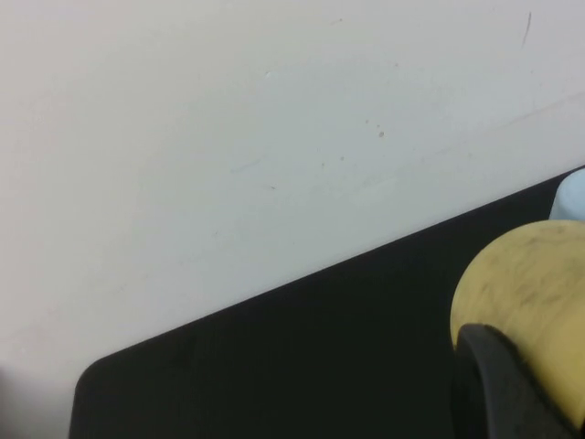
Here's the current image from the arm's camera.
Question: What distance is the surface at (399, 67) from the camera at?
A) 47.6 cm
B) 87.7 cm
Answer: A

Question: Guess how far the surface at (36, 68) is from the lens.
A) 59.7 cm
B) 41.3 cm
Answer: B

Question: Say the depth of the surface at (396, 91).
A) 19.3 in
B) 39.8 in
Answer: A

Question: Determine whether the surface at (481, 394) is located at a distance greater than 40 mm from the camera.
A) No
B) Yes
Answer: B

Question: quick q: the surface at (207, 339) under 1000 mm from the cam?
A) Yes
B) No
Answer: A

